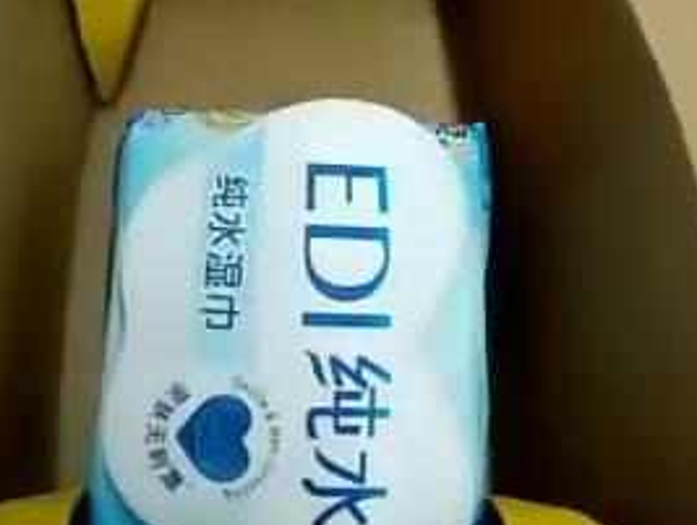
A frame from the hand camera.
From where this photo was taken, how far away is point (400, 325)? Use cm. ~10.5 centimetres
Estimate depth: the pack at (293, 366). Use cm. ~10.0 centimetres
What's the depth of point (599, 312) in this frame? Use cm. ~12.8 centimetres
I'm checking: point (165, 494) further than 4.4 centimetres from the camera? Yes
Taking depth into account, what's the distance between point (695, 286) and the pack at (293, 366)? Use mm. ~83 millimetres
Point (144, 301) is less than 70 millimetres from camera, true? No
